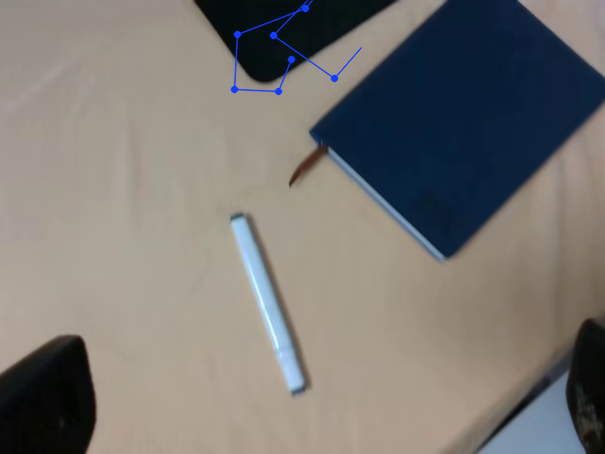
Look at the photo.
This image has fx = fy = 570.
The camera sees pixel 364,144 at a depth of 48.7 cm.
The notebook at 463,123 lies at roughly 49.3 cm from the camera.
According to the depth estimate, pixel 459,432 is 45.8 cm from the camera.
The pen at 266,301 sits 46.1 cm from the camera.
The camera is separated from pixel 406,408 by 46.0 cm.
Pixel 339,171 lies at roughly 48.7 cm from the camera.
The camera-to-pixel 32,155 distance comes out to 48.1 cm.
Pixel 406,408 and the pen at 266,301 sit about 14.0 cm from each other.
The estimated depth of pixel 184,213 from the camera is 47.8 cm.
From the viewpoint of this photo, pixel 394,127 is 49.0 cm away.
